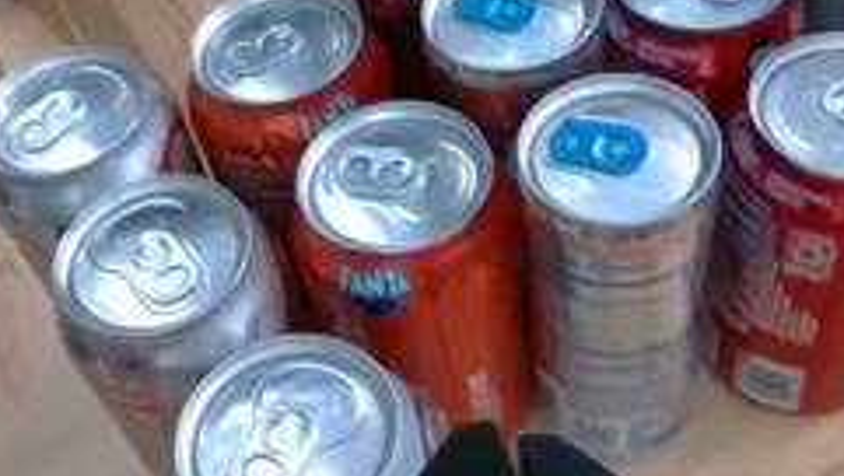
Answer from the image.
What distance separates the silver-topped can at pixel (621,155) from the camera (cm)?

29.2

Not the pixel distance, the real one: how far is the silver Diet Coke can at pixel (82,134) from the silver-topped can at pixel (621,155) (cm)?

15.9

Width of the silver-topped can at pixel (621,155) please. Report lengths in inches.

1.8

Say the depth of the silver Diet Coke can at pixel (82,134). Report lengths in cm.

33.6

